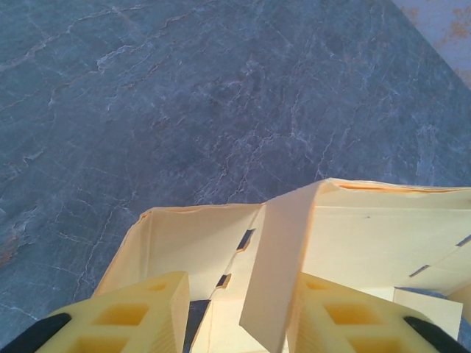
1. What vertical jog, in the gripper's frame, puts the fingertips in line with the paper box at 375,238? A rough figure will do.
down 0.02 metres
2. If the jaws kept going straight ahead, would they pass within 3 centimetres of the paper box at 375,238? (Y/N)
N
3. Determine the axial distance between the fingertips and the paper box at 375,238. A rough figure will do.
about 0.05 metres
